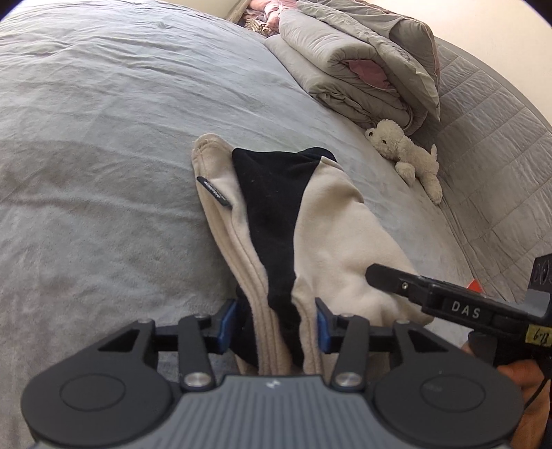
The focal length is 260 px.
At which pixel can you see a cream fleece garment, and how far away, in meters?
(342, 238), 0.212 meters

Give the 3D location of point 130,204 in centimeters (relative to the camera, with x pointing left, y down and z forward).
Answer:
(10.6, -2.9, 17.1)

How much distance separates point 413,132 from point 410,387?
113.8cm

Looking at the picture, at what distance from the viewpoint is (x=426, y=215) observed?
62.9 centimetres

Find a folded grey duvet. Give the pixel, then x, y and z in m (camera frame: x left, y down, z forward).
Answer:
(366, 66), at (-0.284, -0.535, 0.608)

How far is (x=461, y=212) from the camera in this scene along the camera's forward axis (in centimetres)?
71.5

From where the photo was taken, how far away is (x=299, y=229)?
0.640 feet

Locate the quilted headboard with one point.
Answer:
(490, 124)

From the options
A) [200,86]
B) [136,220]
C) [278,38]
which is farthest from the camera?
[278,38]

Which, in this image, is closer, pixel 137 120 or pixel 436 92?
pixel 137 120

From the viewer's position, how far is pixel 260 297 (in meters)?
0.141

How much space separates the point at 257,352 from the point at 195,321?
0.175 ft

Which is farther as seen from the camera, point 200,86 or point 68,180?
point 200,86

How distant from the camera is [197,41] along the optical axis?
0.497 meters

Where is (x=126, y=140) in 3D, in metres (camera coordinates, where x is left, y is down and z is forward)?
(0.137, -0.096, 0.200)

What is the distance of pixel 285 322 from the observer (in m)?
0.138

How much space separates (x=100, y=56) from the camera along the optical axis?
9.95 inches

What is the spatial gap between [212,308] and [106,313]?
6.9 centimetres

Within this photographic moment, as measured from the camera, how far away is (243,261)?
0.509 ft

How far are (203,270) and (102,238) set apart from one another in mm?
75

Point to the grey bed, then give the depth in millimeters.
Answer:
[104, 173], 170 millimeters
